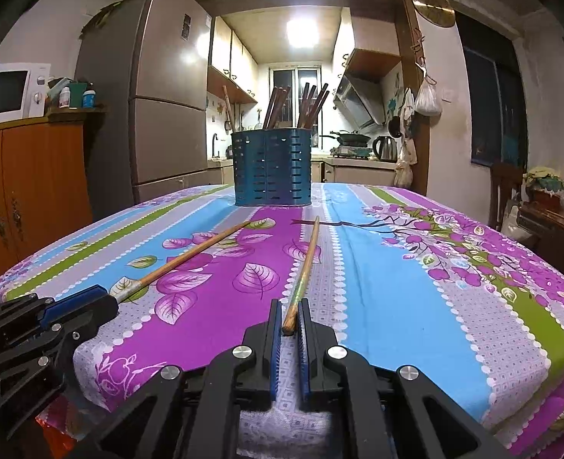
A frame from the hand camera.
> How far is the surface at (141, 312) from the blue holder near (272, 167)?
12.8 inches
> Q: distance between the surface at (237, 391) and the surface at (434, 334)?
4.1 inches
> Measure the straight-line distance from the surface at (234, 294) to the surface at (103, 231).
12.8 inches
> Would the surface at (234, 294) be farther from the viewpoint than the blue holder near (272, 167)? Answer yes or no.
No
> i need the depth for the surface at (459, 221)
12.1 inches
> Depth to the surface at (419, 186), please.
49.7 inches
> Given the surface at (103, 231) and the surface at (237, 391), return the one farther from the camera.
The surface at (103, 231)
